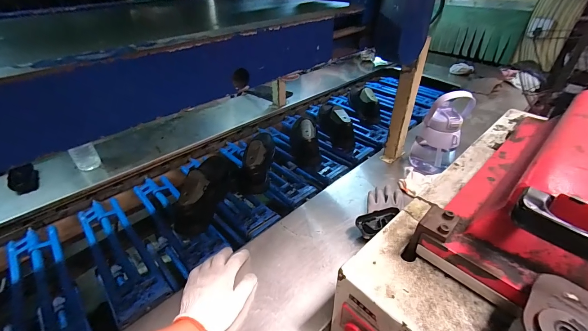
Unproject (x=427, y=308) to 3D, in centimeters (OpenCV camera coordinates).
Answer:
(15.5, 16.6, 32.5)

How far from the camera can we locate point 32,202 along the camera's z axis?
72.8 cm

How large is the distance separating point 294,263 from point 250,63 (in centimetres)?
38.0

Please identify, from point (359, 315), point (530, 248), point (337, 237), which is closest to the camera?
point (530, 248)

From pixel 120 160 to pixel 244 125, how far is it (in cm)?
41.4

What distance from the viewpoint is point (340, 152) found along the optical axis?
919 mm

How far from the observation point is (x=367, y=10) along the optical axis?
513mm

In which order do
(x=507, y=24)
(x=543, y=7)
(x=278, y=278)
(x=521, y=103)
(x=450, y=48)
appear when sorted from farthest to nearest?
1. (x=450, y=48)
2. (x=507, y=24)
3. (x=543, y=7)
4. (x=521, y=103)
5. (x=278, y=278)

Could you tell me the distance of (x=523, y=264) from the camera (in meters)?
0.314

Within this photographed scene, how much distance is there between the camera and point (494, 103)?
45.97 inches

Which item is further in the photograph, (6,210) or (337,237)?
(6,210)

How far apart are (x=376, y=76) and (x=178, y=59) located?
136.4 cm

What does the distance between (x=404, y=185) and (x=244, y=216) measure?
41.6cm

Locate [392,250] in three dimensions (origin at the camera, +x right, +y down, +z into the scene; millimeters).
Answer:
(138, 119, 392)

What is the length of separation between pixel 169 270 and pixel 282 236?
0.411 meters

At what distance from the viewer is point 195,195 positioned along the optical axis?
64.4 centimetres

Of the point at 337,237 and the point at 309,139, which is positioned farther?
the point at 309,139

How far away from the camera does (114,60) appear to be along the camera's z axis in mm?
284

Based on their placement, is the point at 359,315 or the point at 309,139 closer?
the point at 359,315

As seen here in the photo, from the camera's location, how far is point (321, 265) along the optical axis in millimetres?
551

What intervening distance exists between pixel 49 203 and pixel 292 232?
2.042ft

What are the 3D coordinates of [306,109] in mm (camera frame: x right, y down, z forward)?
(55, -238, 1198)

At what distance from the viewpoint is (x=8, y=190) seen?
0.726m
